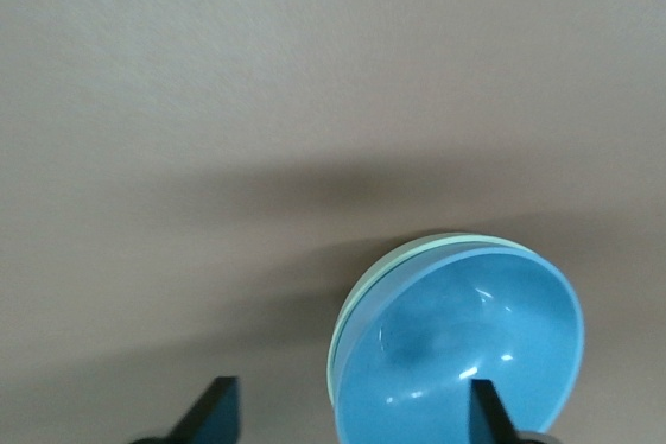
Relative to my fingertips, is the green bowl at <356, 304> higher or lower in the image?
Higher.
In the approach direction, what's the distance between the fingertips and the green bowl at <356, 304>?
7.4 centimeters.
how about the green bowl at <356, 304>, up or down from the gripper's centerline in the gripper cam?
Up.
